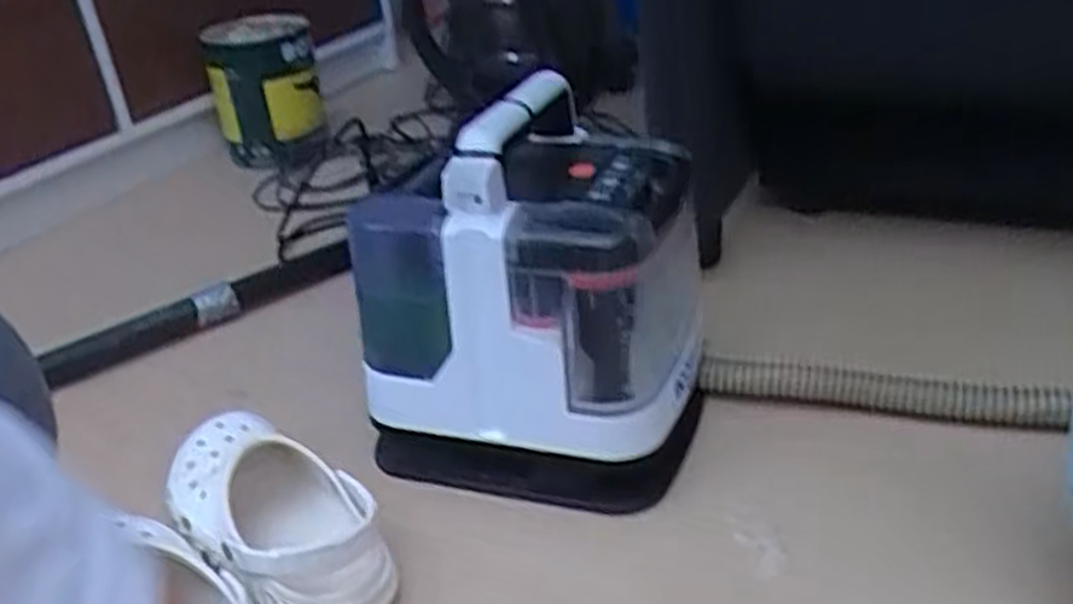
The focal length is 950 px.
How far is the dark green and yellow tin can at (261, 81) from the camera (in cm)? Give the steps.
Endpoints: (253, 15), (283, 168)
Real size ≈ 20.8 cm
Size in pixels = √((283 − 253)² + (168 − 15)²) = 156 px
Distance = focal length × real size / size in pixels = 950 × 20.8 / 156 = 126.7 cm
